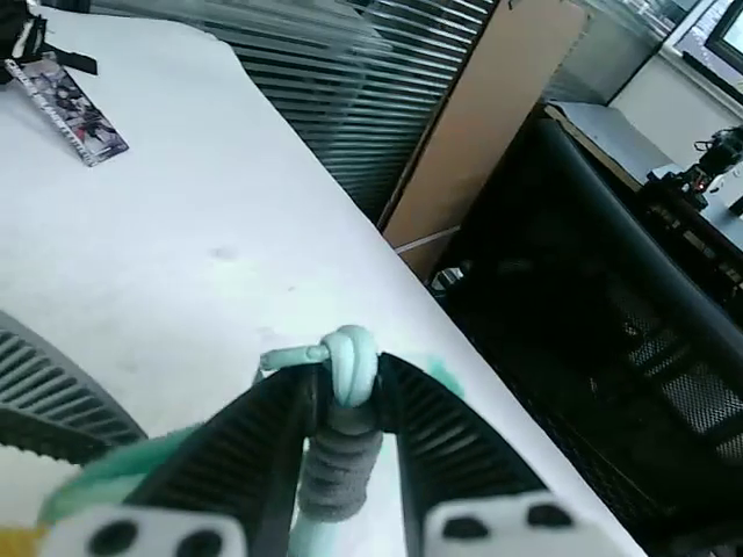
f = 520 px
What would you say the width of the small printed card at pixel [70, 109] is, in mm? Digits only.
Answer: 40
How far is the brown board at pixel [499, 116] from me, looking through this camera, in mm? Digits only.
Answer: 1208
